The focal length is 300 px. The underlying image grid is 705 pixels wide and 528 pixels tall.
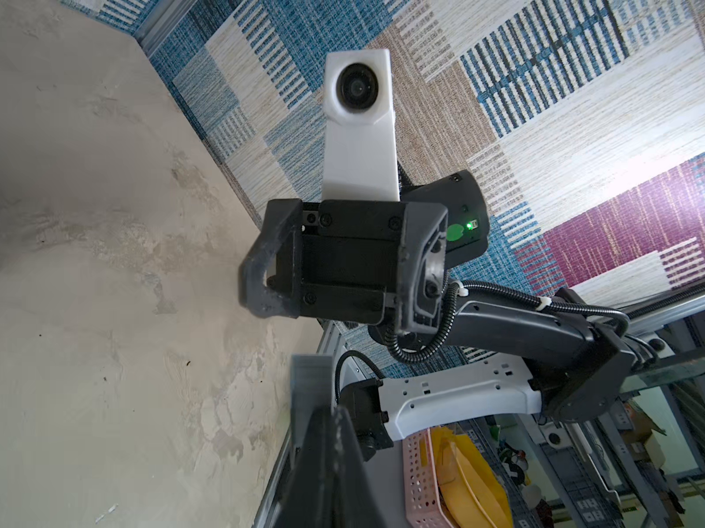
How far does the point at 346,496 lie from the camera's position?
2.44 inches

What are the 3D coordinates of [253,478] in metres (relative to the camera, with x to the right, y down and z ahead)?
(-0.126, 0.253, 0.371)

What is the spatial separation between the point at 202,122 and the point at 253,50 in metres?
0.19

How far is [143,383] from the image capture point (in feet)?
0.99

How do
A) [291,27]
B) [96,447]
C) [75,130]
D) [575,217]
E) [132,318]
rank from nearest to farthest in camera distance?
1. [96,447]
2. [132,318]
3. [75,130]
4. [291,27]
5. [575,217]

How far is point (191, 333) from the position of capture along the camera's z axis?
0.38 meters

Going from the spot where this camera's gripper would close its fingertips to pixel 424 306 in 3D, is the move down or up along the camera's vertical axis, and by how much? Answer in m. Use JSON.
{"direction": "up", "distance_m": 0.028}

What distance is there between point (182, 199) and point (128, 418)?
1.053ft

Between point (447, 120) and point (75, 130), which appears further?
point (447, 120)

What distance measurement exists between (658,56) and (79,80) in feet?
2.97

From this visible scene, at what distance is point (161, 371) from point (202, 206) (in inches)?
11.51

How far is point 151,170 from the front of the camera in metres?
0.44

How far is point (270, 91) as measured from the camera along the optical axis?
61.5 cm

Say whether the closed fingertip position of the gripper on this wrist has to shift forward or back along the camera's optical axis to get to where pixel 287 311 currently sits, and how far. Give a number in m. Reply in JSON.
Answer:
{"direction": "forward", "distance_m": 0.059}

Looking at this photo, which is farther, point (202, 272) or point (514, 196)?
point (514, 196)

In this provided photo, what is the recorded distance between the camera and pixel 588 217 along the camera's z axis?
61.0 centimetres

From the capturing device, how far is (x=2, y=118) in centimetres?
28.2

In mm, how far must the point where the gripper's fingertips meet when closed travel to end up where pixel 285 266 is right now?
90

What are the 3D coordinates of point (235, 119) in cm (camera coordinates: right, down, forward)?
(-26.7, -30.6, 64.3)

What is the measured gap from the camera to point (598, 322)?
14.49 inches

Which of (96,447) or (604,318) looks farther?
(604,318)

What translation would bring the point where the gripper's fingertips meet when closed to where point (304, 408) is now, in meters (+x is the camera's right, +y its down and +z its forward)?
(-0.006, -0.008, -0.008)

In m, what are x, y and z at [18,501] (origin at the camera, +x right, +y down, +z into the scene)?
(-0.237, 0.159, 0.195)

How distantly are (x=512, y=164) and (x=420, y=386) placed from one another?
436mm

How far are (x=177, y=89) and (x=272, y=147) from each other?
0.25 metres

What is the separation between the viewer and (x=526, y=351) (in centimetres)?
33.7

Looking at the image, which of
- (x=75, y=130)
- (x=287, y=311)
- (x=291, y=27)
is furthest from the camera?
(x=291, y=27)
